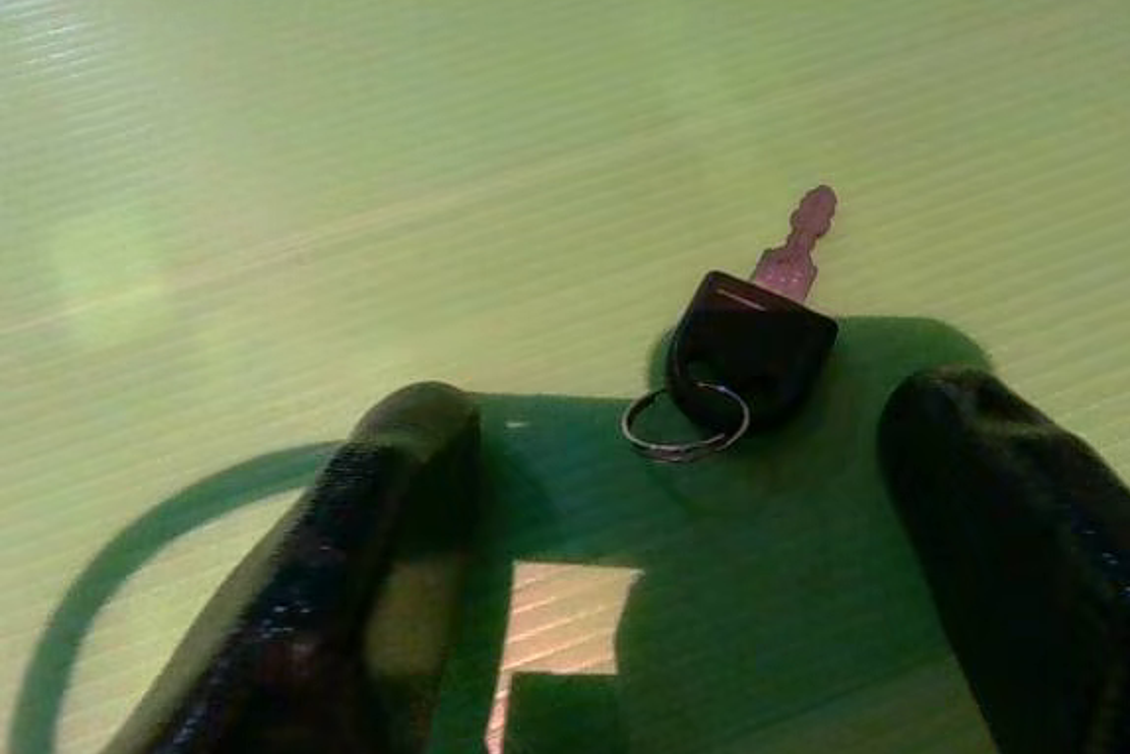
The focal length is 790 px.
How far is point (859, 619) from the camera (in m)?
0.10
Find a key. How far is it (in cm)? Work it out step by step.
Position in the image: (753, 331)
Endpoints: (707, 277), (834, 341)
Span in pixels = sqrt((834 - 707)^2 + (341 - 277)^2) = 142 px
Actual span: about 2.0 cm
Depth = focal length * actual span / span in pixels = 790 * 2.0 / 142 = 11.1 cm
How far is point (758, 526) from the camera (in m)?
0.10
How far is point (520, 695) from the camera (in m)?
0.10
